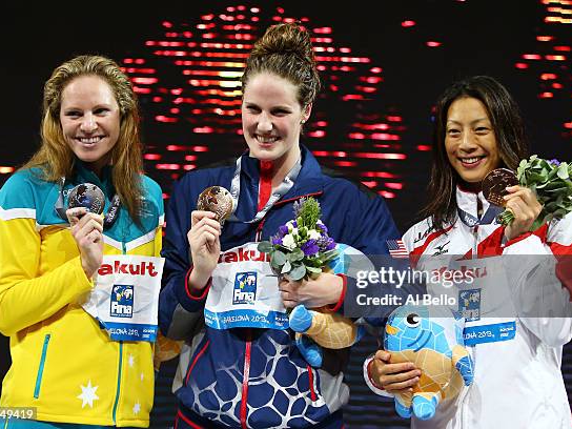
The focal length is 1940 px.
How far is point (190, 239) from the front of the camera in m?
5.10

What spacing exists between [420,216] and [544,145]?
149 cm

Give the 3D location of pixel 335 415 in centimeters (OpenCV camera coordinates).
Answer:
(13, 54, 520)

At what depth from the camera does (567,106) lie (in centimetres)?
793

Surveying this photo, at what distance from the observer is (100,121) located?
5570 mm

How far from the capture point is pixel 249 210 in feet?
17.6

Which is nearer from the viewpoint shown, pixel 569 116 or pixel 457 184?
pixel 457 184

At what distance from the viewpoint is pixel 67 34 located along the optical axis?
7.98 metres

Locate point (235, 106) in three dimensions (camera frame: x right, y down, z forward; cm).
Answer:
(-21, -44, 793)

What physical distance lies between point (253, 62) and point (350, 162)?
2.58 metres

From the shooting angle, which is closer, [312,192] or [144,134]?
[312,192]

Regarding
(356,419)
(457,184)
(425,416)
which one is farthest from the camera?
(356,419)

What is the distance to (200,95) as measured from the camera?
7.91 metres

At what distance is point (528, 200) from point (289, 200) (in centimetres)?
66

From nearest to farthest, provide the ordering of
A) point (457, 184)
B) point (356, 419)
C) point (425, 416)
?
point (425, 416)
point (457, 184)
point (356, 419)

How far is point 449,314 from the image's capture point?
5.45 m

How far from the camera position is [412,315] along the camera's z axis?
17.2 feet

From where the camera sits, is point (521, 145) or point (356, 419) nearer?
point (521, 145)

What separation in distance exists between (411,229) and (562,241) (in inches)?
30.6

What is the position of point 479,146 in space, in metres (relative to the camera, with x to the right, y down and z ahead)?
(0.59, -0.21, 5.89)

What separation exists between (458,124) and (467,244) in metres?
0.39

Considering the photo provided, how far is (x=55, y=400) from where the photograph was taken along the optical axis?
5.27 m

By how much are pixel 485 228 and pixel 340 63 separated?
2245 mm
